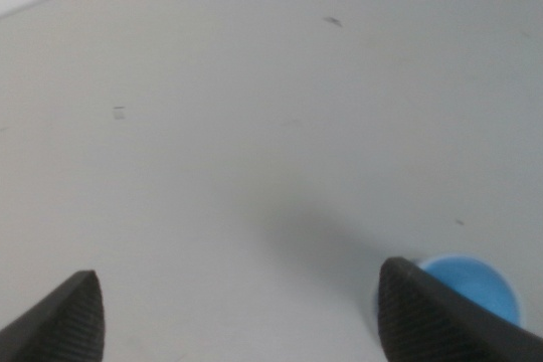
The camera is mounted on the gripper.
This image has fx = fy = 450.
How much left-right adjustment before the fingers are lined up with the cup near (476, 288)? Right: 19 cm.
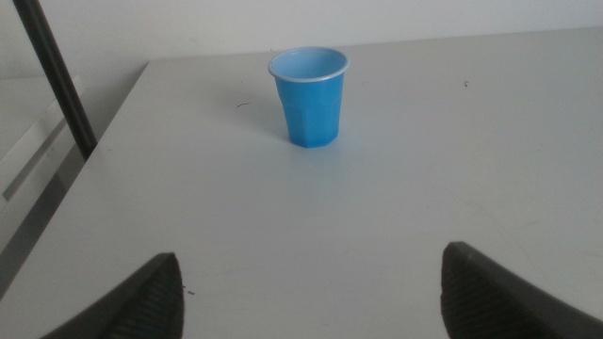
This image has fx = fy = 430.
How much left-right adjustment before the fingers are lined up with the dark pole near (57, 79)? Left: 23 cm.
